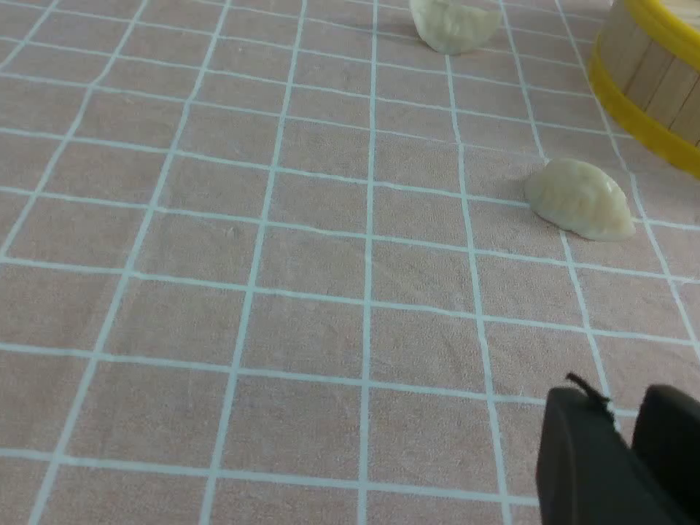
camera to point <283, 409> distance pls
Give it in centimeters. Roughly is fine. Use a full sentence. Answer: Measured from the camera, point <283, 409> is 23 cm away.
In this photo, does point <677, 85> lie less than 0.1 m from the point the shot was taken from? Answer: no
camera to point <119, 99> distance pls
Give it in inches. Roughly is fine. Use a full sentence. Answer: In camera coordinates, point <119, 99> has a depth of 13 in.
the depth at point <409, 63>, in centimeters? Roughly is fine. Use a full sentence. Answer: Point <409, 63> lies at roughly 41 cm from the camera.
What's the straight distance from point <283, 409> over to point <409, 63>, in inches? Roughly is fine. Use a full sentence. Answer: The distance from point <283, 409> to point <409, 63> is 10 in.
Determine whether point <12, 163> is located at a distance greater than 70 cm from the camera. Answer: no
